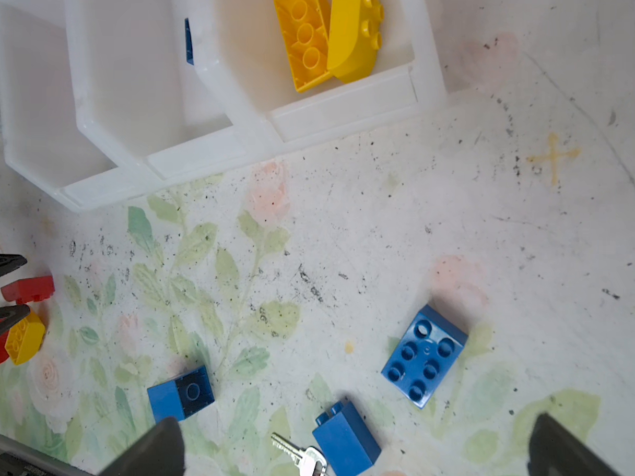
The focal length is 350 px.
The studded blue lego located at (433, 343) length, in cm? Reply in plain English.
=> 5.0 cm, roughly.
